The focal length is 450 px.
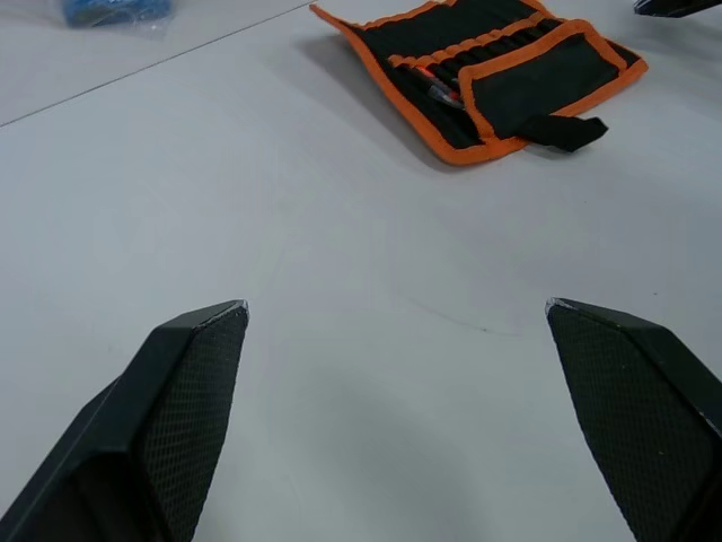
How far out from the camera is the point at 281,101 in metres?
0.30

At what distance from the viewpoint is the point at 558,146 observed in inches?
10.24

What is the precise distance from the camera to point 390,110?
0.29 m

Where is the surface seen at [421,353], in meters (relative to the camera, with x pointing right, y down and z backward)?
(0.024, 0.034, -0.180)

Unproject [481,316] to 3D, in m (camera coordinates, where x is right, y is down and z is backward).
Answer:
(0.052, 0.020, -0.194)

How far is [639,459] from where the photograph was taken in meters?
0.07

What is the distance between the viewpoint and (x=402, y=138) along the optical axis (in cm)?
27.5

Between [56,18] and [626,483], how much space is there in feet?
1.53

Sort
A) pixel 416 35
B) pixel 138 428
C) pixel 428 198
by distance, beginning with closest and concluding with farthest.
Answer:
pixel 138 428, pixel 428 198, pixel 416 35

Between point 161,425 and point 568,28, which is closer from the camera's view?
point 161,425

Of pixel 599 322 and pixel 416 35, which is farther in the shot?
pixel 416 35

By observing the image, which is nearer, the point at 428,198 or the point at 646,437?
the point at 646,437

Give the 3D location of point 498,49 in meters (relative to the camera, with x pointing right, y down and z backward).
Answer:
(0.098, -0.159, -0.317)

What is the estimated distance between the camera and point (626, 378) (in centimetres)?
7.3

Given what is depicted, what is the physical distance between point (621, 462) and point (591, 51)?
1.082 ft

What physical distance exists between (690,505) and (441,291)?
145 mm

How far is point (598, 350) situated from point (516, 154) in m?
0.21

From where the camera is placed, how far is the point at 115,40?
341 mm

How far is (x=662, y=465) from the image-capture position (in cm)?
6.4

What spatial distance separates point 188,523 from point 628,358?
75 millimetres

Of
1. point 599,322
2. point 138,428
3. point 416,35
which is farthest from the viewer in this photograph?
point 416,35

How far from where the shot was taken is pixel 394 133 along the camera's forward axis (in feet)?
0.91
